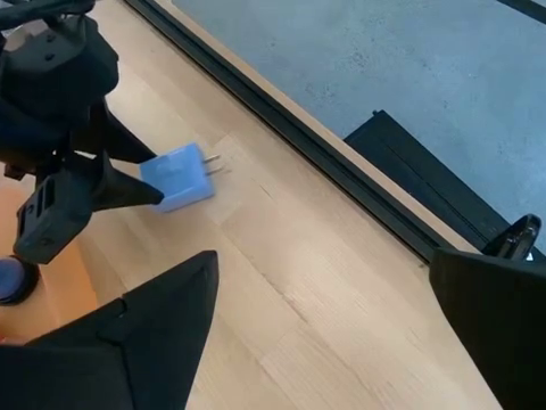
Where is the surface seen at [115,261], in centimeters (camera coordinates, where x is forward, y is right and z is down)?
(34.1, -14.2, 5.1)

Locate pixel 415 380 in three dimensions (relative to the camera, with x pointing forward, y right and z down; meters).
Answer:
(0.261, 0.103, 0.127)

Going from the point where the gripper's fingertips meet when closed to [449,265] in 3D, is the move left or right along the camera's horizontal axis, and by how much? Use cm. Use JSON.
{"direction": "right", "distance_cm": 3.0}

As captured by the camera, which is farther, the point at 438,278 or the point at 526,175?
the point at 526,175

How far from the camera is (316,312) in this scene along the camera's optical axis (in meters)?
0.292

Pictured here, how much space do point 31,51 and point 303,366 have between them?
0.276 metres

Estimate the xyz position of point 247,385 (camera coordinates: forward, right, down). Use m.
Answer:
(0.282, -0.019, 0.137)

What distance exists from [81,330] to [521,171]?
53.04 inches

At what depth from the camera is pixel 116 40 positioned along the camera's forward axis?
1.460ft

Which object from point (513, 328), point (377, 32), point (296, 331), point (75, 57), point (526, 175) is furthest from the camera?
point (377, 32)

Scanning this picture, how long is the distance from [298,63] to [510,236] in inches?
51.56

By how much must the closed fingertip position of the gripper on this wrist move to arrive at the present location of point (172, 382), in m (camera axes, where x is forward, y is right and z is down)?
(-0.031, -0.037, 0.018)

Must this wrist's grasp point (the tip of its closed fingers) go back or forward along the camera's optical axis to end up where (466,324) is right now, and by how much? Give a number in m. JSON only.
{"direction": "back", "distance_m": 0.021}

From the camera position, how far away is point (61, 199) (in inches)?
8.65

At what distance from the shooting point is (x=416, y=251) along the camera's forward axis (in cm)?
28.4

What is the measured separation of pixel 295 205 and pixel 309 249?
42 mm

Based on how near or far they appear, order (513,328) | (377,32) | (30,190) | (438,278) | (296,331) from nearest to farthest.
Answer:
1. (513,328)
2. (438,278)
3. (296,331)
4. (30,190)
5. (377,32)

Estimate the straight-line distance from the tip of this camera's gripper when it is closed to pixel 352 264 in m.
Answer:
0.200

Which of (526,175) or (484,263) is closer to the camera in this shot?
(484,263)

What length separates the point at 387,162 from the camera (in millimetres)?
714

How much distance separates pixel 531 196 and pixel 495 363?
1.263m

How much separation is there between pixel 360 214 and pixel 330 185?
0.038 meters

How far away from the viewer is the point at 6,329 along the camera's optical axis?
335mm

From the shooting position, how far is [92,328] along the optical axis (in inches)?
2.53

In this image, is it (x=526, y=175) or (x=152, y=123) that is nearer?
(x=152, y=123)

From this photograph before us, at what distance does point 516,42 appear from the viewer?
1.290m

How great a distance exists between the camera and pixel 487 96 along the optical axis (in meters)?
1.239
